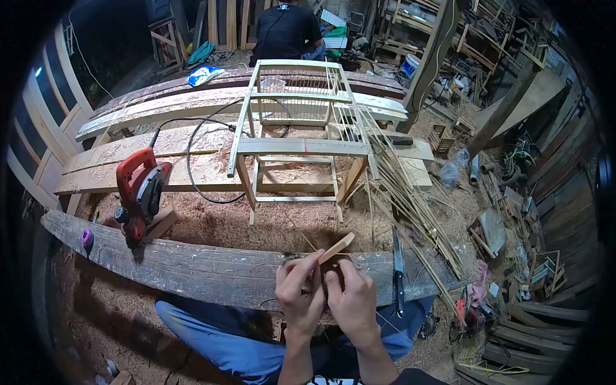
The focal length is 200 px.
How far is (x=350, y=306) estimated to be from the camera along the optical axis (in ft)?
0.764

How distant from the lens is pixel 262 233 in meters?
0.837

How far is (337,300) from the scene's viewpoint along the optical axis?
0.250 m

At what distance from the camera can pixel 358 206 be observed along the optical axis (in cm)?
105.3

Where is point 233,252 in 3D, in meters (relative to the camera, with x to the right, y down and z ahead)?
(-0.164, 0.131, 0.401)

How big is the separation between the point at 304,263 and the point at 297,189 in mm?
693

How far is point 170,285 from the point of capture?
1.086 feet

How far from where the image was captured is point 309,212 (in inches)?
37.13

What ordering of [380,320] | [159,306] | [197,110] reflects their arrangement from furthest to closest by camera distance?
[197,110] → [380,320] → [159,306]

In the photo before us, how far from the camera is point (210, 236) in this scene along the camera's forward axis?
0.777 m

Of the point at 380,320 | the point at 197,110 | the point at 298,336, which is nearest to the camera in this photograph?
the point at 298,336

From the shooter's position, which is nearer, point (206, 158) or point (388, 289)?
point (388, 289)

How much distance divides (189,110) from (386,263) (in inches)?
34.29

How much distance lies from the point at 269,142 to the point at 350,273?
222 mm

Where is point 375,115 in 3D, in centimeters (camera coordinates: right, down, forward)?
(27.7, -31.7, 73.9)

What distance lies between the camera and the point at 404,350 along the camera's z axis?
355mm

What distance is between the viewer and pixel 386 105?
2.419 ft

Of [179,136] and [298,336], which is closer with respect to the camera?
[298,336]

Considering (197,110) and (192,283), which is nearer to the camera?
(192,283)

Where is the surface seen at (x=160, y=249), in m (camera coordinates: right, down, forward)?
(-0.361, 0.137, 0.371)

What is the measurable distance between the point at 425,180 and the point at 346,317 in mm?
522

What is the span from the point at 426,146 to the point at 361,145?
52.2 cm

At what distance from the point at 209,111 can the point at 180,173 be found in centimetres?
31.0
